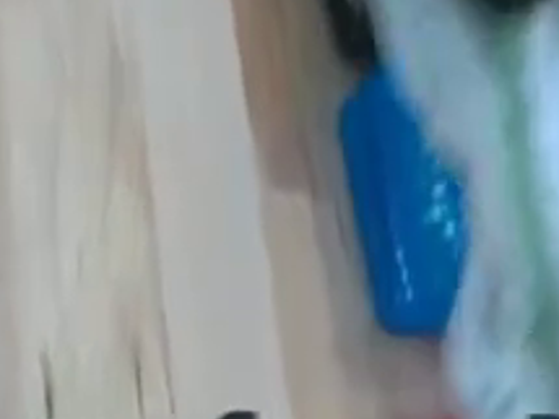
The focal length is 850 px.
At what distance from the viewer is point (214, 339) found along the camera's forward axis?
0.249 m

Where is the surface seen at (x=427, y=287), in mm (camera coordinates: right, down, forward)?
(50, 27, 284)

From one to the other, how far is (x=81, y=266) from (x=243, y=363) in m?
0.058

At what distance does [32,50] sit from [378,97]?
0.125 m

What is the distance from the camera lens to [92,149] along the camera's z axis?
0.799ft

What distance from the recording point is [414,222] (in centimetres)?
29.0

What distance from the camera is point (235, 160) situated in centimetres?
28.4

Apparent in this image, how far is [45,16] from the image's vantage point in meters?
0.250

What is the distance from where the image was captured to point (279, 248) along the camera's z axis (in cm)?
28.3

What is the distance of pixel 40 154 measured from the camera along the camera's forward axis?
0.758 ft

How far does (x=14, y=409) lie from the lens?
0.198 metres

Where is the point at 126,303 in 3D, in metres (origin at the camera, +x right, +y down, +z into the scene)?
(-0.042, 0.026, 0.232)

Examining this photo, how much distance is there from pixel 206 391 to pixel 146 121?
84 mm

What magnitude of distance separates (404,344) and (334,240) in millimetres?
48

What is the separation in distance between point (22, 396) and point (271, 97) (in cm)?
15.0

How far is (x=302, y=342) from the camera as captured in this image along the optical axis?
10.82 inches

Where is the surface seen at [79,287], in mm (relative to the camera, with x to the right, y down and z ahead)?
(-52, 21, 223)
